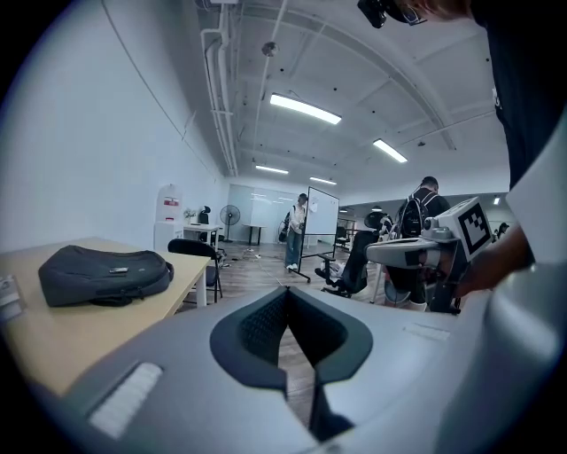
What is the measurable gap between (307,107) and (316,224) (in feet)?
6.493

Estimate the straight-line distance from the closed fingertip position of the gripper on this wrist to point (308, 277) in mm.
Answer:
2376

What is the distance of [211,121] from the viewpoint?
2.294 meters

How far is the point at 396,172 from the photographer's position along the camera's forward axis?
11.753 ft

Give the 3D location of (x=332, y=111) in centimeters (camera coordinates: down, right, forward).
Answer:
(-241.3, 102.9, 233.0)

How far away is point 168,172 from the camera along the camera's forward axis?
1.388 metres

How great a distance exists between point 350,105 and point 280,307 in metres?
3.401

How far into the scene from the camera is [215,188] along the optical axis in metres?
3.842

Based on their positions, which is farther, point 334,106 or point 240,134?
point 240,134

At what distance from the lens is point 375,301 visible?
1.526 m

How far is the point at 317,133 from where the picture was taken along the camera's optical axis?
3243mm

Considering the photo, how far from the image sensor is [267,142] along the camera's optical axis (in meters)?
3.882

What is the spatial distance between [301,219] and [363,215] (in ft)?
12.448

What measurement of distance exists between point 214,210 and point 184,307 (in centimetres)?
347.3

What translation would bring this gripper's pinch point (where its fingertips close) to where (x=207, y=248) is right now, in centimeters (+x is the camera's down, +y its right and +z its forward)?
(15.9, -62.7, 86.4)

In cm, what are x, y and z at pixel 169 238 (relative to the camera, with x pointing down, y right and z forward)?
(19.1, -138.3, 130.6)

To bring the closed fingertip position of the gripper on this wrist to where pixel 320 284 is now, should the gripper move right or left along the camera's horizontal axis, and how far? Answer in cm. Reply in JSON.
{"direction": "right", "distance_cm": 58.7}

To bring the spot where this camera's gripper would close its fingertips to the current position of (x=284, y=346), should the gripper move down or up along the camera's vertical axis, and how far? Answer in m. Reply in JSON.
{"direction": "down", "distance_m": 1.021}

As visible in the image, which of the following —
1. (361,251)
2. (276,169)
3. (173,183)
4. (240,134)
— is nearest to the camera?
(361,251)

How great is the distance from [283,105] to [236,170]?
10.449 ft

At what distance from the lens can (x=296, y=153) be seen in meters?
4.476

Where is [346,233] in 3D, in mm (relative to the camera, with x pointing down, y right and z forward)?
(440, 2353, 4846)

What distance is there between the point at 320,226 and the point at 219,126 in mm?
2715

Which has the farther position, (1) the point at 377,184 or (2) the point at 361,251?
(1) the point at 377,184

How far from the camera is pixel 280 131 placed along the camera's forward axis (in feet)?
11.041

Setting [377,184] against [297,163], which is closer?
[377,184]

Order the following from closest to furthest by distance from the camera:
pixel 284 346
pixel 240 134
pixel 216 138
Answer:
pixel 284 346 → pixel 216 138 → pixel 240 134
